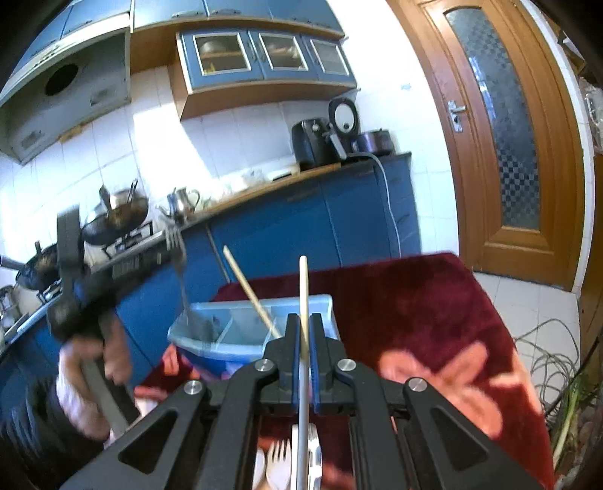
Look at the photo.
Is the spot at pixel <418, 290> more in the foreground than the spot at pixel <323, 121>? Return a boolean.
true
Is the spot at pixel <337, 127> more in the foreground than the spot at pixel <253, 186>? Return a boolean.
false
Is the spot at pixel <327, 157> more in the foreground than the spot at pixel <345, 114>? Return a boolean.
true
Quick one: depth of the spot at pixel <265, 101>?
44.2 in
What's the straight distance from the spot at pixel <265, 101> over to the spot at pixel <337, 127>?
18.8 in
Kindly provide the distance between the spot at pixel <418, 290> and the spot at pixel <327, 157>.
37.3 in
